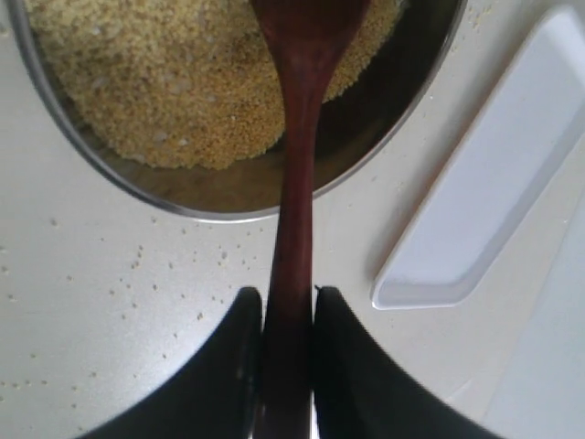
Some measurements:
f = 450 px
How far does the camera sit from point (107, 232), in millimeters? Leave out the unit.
200
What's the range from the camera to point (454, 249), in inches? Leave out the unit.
16.9
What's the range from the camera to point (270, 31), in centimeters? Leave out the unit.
12.1
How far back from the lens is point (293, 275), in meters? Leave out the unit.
0.102
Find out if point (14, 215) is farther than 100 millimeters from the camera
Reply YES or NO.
YES
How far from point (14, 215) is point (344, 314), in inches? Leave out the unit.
5.4
